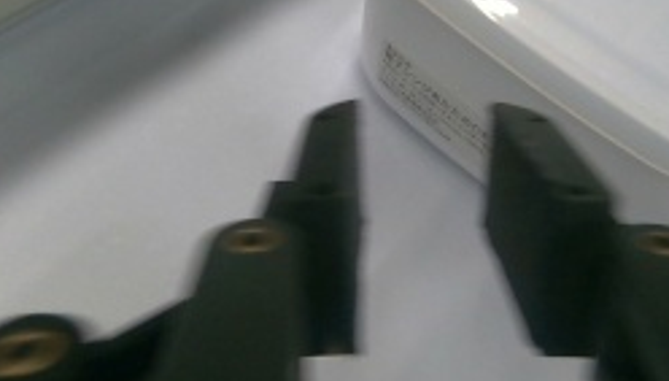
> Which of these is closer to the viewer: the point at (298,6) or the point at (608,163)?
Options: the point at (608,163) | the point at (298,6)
the point at (608,163)
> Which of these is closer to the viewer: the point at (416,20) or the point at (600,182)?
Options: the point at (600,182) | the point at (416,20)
the point at (600,182)
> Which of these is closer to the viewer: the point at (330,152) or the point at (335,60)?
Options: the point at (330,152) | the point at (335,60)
the point at (330,152)
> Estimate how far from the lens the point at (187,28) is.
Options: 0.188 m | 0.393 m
0.188 m
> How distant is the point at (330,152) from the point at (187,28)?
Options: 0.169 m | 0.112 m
0.112 m
